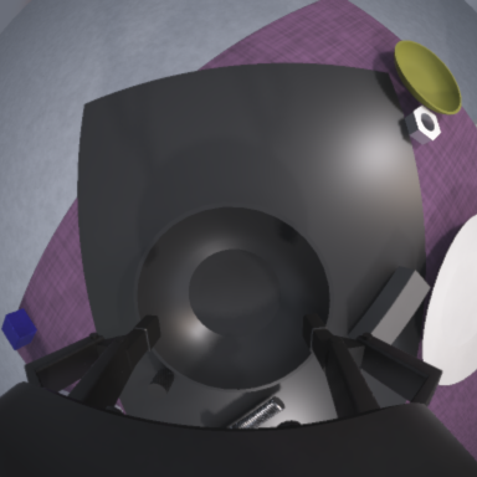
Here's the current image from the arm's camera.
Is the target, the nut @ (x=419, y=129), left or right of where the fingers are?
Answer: Right.
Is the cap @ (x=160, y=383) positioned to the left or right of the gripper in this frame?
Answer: Left.
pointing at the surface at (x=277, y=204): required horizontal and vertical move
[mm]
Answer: Right by 33 millimetres, up by 71 millimetres.
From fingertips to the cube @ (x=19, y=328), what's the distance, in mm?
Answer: 256 millimetres.
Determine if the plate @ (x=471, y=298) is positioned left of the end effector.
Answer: No.
